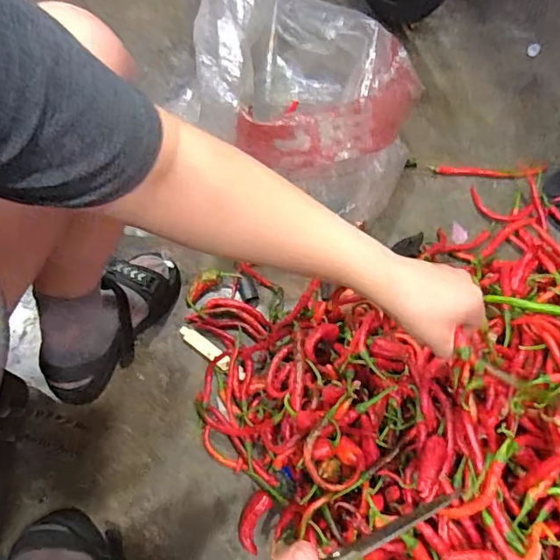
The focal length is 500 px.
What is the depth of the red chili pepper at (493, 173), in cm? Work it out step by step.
Edge pixels: (430, 171), (540, 174)
Real span ≈ 18.9 cm
Span in pixels = √((540 − 430)² + (174 − 171)²) = 110 px
Depth = focal length × real span ÷ span in pixels = 500 × 18.9 ÷ 110 = 85.9 cm
